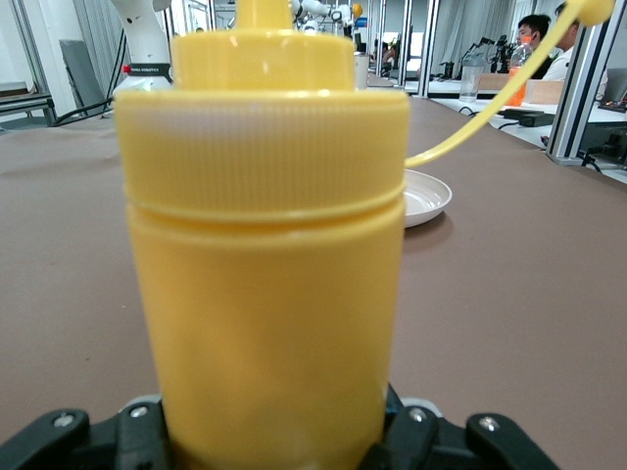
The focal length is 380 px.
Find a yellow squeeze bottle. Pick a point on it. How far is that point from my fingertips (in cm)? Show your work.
Where the fingertips would meet: pixel (290, 374), depth: about 16.4 cm
Yellow squeeze bottle: pixel (265, 165), depth: about 6.7 cm
Forward = object depth - fingertip depth = 6.7 - 16.4 = -9.7 cm
Right of the fingertips: about 0.2 cm
Down from the fingertips: about -7.2 cm
Straight-line distance = sqrt(forward^2 + right^2 + down^2) = sqrt((-9.7)^2 + 0.2^2 + (-7.2)^2) = 12.1 cm
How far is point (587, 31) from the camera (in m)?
0.607
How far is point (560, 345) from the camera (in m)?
0.244
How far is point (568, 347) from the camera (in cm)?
24.2
